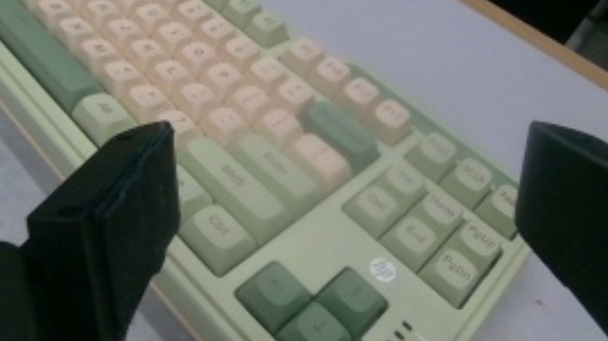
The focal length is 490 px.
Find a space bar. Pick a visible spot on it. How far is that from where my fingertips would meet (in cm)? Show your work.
Where the fingertips would meet: pixel (347, 166), depth: about 11.2 cm
Space bar: pixel (44, 57), depth: about 20.8 cm
Forward = object depth - fingertip depth = 20.8 - 11.2 = 9.6 cm
Right of the fingertips: about -12.1 cm
Down from the fingertips: about -4.1 cm
Total distance = sqrt(forward^2 + right^2 + down^2) = sqrt(9.6^2 + (-12.1)^2 + (-4.1)^2) = 16.0 cm
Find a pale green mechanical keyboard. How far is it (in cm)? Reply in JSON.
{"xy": [346, 249], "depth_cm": 18.3}
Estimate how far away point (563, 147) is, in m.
0.086
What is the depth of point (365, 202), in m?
0.195
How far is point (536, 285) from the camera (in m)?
0.231
